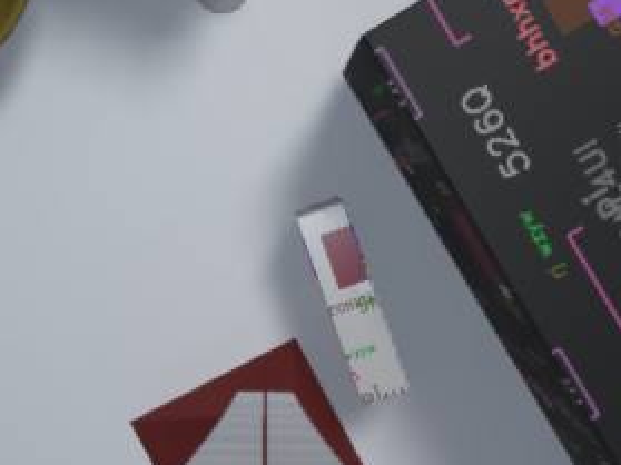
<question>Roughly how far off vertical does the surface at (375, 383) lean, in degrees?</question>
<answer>90°</answer>
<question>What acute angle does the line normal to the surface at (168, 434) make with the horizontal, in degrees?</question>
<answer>46°</answer>
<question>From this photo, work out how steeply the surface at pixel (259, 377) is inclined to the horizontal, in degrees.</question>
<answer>90°</answer>
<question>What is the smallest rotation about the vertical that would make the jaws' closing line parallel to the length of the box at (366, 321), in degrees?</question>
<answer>70°</answer>
